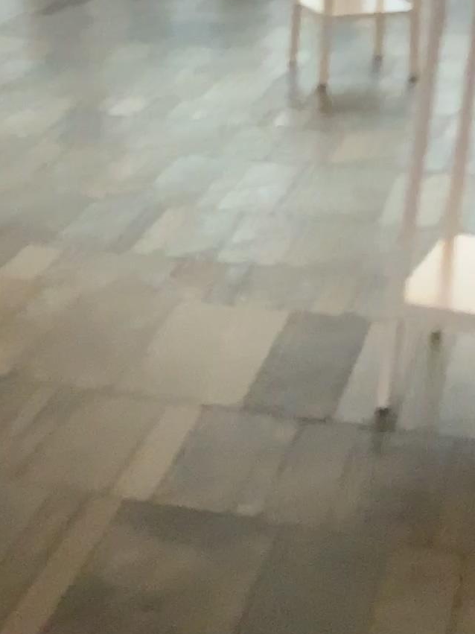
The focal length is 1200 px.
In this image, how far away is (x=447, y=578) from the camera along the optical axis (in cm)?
236

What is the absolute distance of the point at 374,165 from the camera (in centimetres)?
467

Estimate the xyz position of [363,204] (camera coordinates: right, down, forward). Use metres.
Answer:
(0.44, -0.39, 4.28)

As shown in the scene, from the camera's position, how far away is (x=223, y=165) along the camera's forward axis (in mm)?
4698

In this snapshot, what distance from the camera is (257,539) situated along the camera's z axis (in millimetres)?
2474

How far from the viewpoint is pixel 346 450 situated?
2.79 metres

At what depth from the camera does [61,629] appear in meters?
2.20

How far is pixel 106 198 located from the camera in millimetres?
4357

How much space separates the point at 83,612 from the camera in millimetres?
2250

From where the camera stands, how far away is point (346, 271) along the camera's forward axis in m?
3.73

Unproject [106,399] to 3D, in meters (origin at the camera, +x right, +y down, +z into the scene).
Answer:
(-0.33, 0.21, 3.01)
